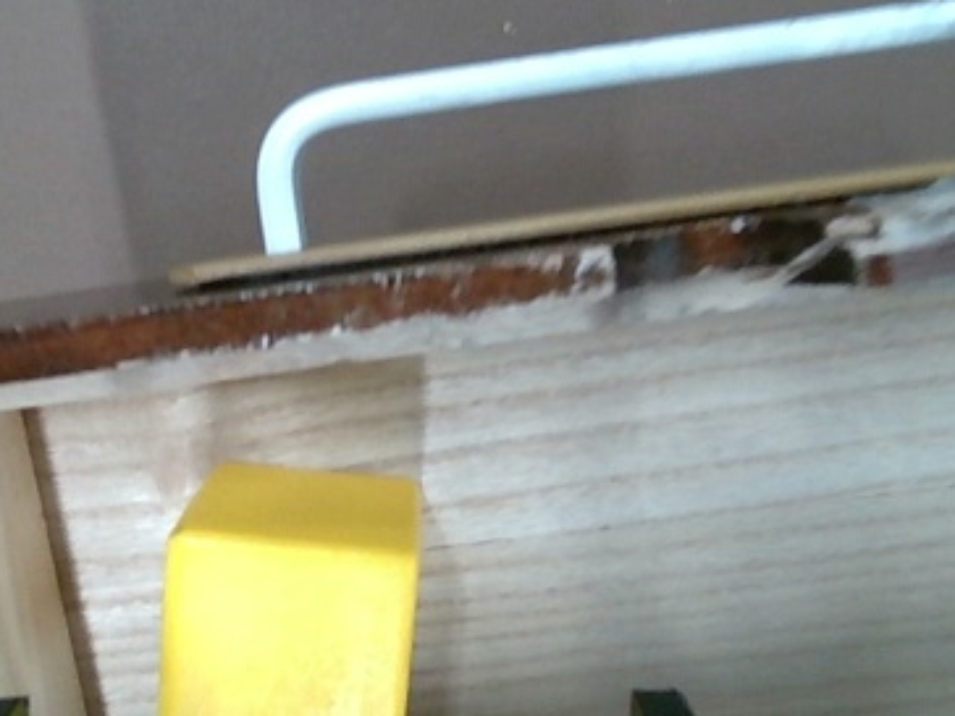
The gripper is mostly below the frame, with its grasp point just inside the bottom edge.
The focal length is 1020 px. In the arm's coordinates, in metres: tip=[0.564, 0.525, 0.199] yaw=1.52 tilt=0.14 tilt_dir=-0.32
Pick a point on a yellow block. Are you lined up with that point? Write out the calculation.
Yellow block: pixel (292, 562)
Going straight down, the gripper lands at: (345, 628)
Offset right in the image ≈ -0.010 m
Offset up in the image ≈ 0.013 m
Image right, in the arm's axes = (cos(yaw), sin(yaw)) = (cos(1.52), sin(1.52)) = (0.051, 0.999)
Image up, in the arm's axes = (-sin(yaw), cos(yaw)) = (-0.999, 0.051)
Move = offset right × image right + offset up × image up = -0.010 × (0.051, 0.999) + 0.013 × (-0.999, 0.051) = (-0.013, -0.009) m
Goal = tip + move = (0.564, 0.525) + (-0.013, -0.009) = (0.551, 0.516) m
Distance to move = √((-0.013)² + (-0.009)²) = 0.016 m
Lined up (within 0.02 m)? 0.016 < 0.02, so yes
